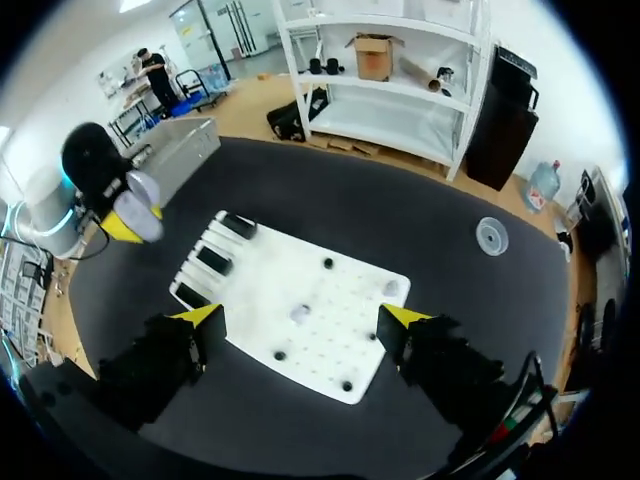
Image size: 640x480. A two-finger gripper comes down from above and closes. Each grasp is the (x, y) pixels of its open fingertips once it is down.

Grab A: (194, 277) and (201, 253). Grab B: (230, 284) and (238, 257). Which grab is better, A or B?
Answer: B

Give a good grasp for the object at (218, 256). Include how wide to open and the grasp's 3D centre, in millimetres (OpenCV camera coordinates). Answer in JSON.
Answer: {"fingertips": [[211, 277], [227, 251]], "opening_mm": 43, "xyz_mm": [-121, 42, 270]}

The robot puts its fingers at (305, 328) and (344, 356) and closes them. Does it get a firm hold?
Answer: No

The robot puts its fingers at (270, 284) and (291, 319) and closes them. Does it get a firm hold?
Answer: No

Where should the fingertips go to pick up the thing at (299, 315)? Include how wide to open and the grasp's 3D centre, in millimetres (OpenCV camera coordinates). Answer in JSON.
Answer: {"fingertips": [[288, 309], [314, 321]], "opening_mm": 33, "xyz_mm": [-8, 90, 221]}

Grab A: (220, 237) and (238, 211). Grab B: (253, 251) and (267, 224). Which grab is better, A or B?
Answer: A

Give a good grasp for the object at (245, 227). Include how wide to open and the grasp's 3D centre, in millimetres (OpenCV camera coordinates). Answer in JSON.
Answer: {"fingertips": [[233, 242], [249, 217]], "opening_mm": 43, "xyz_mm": [-96, -6, 294]}

